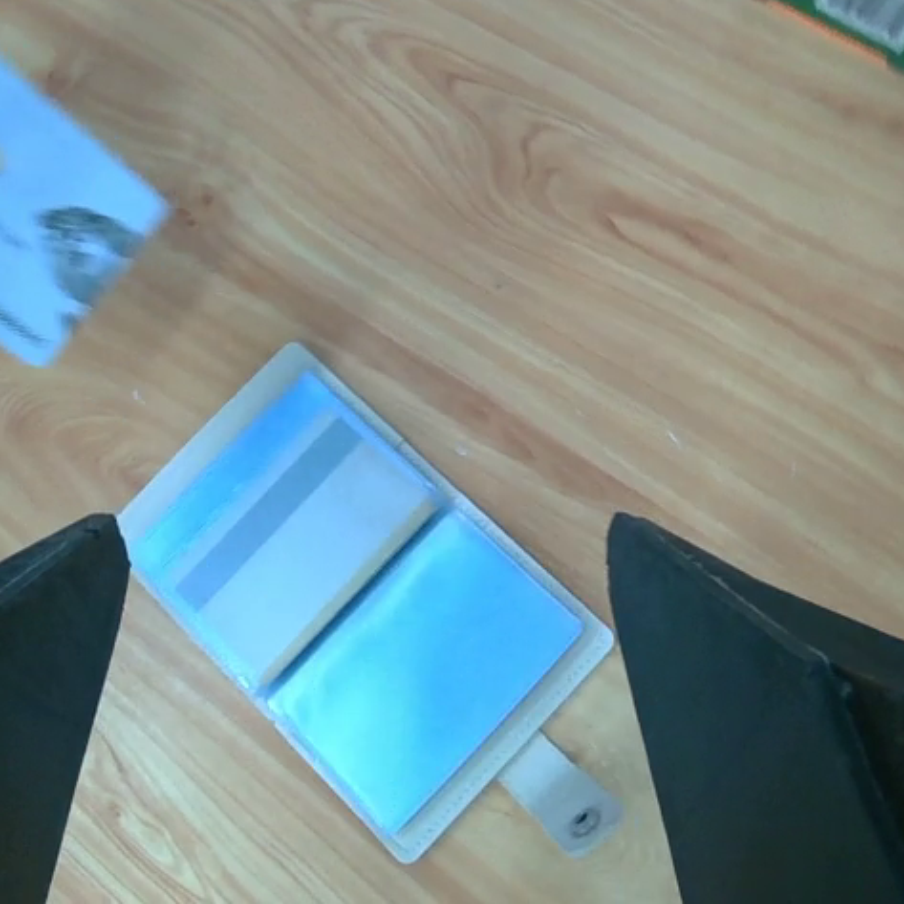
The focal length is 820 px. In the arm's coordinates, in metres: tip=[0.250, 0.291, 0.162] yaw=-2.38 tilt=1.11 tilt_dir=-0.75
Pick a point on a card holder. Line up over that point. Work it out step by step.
Card holder: pixel (365, 602)
Spot straight below the gripper: (400, 585)
Offset right in the image ≈ -0.012 m
Offset up in the image ≈ -0.007 m
Image right, in the arm's axes = (cos(yaw), sin(yaw)) = (cos(-2.38), sin(-2.38)) = (-0.724, -0.690)
Image up, in the arm's axes = (-sin(yaw), cos(yaw)) = (0.690, -0.724)
Move = offset right × image right + offset up × image up = -0.012 × (-0.724, -0.690) + (-0.007) × (0.690, -0.724) = (0.004, 0.013) m
New position = tip + move = (0.250, 0.291) + (0.004, 0.013) = (0.254, 0.304) m
Distance to move = √(0.004² + 0.013²) = 0.014 m
Lined up before the move (within 0.02 m)? 0.014 < 0.02, so yes
